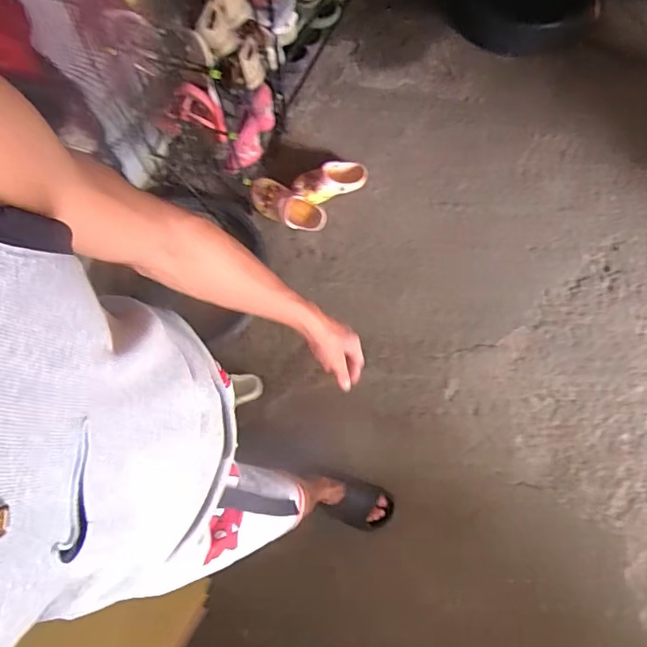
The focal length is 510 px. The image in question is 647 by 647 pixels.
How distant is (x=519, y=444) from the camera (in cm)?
139.7

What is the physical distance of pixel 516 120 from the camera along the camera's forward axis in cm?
166.1

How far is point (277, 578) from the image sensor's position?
1.344 meters

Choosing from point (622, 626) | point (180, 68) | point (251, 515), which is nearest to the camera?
point (251, 515)

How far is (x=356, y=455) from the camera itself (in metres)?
1.416

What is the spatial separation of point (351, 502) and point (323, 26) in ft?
5.033

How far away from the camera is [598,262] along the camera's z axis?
1.542 metres

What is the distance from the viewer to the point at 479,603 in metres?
1.312

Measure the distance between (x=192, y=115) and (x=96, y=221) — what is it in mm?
990

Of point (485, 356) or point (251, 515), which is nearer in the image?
point (251, 515)

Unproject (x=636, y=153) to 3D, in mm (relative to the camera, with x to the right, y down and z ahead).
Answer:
(1025, -555, 1651)

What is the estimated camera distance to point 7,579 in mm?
235

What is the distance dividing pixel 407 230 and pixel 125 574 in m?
1.311

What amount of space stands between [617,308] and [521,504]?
653 mm

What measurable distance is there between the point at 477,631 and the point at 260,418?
0.800m

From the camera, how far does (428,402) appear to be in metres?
1.425

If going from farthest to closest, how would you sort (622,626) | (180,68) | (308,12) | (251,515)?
(308,12) > (622,626) > (180,68) > (251,515)

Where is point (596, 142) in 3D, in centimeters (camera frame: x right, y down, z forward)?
(89.0, -59.0, 164.6)

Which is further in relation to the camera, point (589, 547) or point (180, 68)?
point (589, 547)

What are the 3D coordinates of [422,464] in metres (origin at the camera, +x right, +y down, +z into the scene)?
(0.275, 0.390, 1.394)

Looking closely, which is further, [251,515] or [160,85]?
[160,85]

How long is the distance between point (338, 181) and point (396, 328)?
0.490 meters

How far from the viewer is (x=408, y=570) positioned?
4.380 ft
